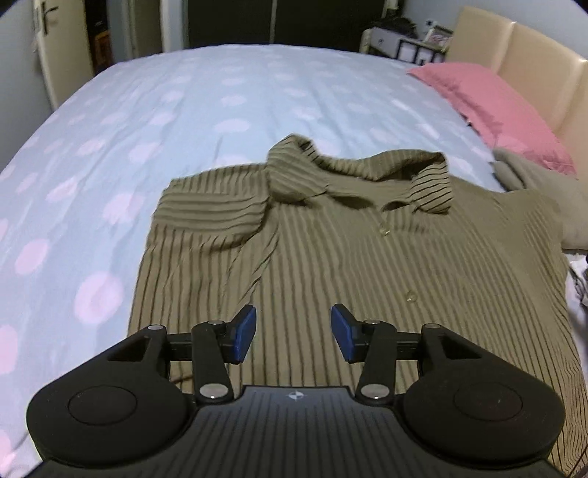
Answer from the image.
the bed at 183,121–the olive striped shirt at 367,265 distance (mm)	467
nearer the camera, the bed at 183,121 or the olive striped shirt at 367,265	olive striped shirt
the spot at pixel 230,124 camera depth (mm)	498
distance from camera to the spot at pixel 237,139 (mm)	462
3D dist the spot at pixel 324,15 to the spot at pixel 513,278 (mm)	2031
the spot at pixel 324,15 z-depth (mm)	1452
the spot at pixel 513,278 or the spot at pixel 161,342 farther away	spot at pixel 513,278
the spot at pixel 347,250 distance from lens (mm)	324
